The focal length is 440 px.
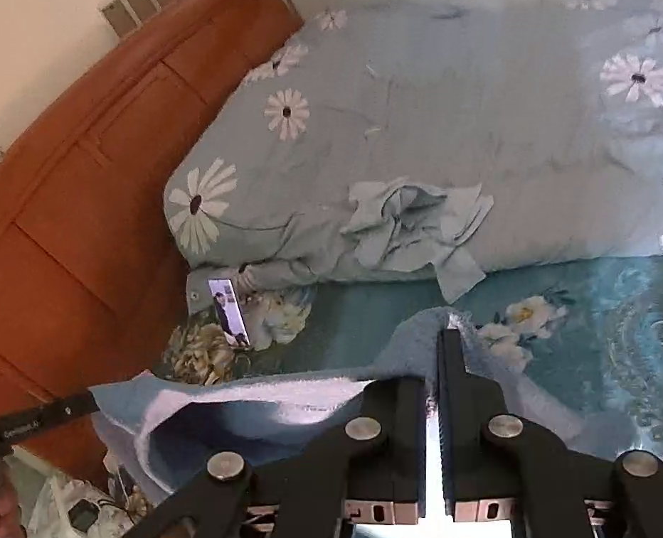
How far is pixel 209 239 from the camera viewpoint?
979 mm

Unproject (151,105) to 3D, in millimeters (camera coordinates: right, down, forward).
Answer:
(-512, -425, 1075)

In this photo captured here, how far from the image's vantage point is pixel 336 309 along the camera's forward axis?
86.2 cm

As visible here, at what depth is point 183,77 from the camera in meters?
1.155

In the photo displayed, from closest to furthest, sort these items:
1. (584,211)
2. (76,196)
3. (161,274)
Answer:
(584,211), (76,196), (161,274)

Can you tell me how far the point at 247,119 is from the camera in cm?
108.4

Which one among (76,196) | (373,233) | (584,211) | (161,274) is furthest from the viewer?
(161,274)

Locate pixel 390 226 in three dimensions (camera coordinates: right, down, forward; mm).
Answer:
(103, -74, 760)

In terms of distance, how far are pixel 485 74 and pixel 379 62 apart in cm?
32.9

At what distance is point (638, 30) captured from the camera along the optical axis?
820 mm

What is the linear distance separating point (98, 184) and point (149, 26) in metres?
0.520

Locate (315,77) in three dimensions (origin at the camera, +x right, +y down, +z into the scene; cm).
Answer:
(-6.2, -53.5, 116.2)

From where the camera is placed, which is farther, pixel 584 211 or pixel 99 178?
pixel 99 178

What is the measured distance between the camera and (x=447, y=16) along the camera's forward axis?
4.329 feet

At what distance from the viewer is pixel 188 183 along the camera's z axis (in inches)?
39.16

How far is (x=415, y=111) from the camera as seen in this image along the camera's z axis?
42.33 inches

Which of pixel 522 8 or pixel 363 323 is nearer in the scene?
pixel 363 323

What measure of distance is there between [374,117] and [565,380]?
844 millimetres

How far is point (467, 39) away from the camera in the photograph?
1.198 metres

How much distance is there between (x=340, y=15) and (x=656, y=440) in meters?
1.522

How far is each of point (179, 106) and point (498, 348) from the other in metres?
1.039

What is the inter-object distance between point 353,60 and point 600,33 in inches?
28.68

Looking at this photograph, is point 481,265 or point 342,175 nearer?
point 481,265
